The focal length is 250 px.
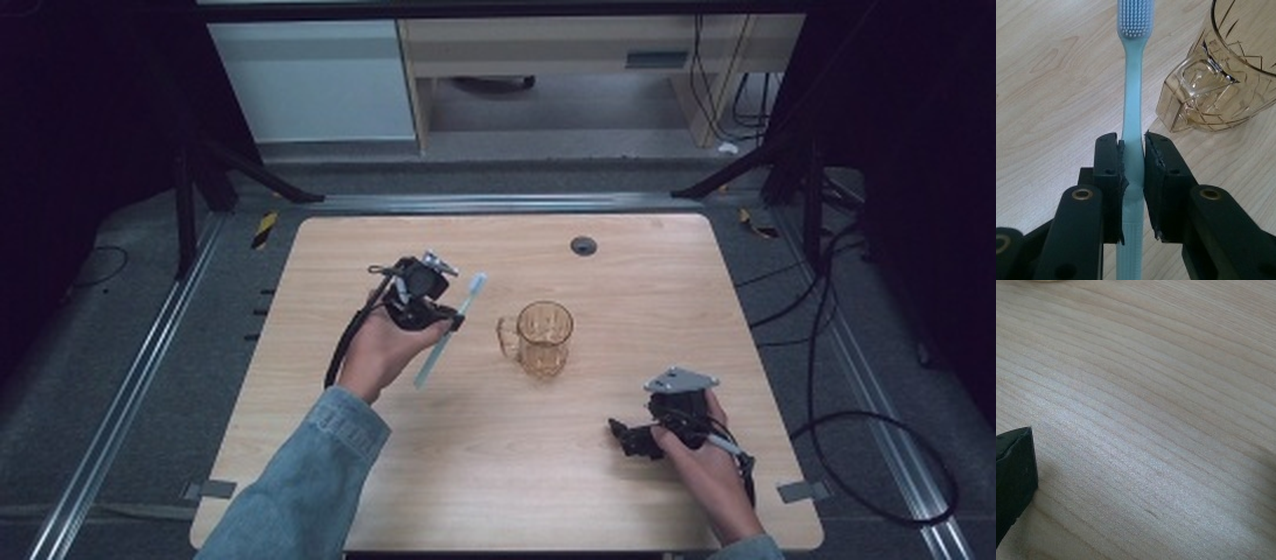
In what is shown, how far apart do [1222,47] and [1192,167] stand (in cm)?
11.1

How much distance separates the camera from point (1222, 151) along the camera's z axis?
0.775 feet

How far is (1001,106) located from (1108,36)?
12.8cm

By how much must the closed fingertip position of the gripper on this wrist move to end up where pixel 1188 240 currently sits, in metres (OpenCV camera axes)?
(0.020, 0.023, -0.036)

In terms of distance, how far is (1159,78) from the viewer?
0.252 m

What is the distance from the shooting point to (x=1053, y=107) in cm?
22.8

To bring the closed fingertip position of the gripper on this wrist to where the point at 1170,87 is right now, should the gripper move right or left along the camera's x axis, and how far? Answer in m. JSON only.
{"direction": "right", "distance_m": 0.025}

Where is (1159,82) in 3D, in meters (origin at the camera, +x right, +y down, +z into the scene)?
(0.022, -0.056, 0.251)

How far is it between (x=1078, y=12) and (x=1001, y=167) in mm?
179

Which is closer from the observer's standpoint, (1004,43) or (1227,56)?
(1227,56)

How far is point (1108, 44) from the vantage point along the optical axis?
0.257 m

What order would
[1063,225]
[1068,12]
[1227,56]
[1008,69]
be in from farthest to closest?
[1068,12] → [1008,69] → [1227,56] → [1063,225]

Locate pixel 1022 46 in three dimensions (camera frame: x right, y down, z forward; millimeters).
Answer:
(-115, -95, 244)

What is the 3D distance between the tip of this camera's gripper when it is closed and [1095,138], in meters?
0.116

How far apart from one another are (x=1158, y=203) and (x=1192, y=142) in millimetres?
159

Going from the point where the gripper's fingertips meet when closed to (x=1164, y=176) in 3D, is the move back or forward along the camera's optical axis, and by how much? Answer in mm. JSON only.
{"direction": "back", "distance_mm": 35}

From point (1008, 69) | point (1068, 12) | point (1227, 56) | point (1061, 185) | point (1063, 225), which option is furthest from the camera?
point (1068, 12)

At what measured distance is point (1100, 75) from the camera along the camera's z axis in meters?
0.245

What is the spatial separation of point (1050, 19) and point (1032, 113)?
0.109 meters

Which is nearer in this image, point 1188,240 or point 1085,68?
point 1188,240

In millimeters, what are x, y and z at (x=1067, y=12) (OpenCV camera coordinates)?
(-73, -137, 263)

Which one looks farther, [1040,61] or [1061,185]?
[1040,61]

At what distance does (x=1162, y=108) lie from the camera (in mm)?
195

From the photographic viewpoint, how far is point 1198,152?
9.17 inches

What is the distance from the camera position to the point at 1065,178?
21.0cm

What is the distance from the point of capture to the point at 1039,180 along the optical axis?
207 mm

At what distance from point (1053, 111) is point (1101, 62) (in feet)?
0.227
